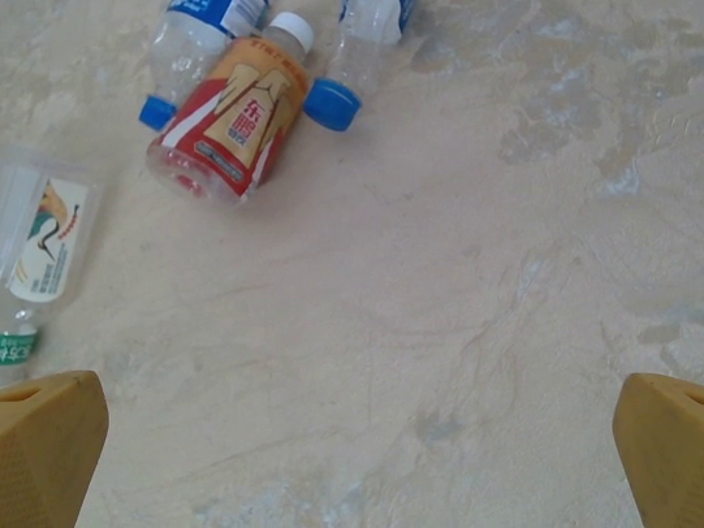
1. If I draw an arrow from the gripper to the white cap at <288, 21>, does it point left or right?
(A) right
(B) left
(B)
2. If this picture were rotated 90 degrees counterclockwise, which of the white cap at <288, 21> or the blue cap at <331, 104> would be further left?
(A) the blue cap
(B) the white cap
(B)
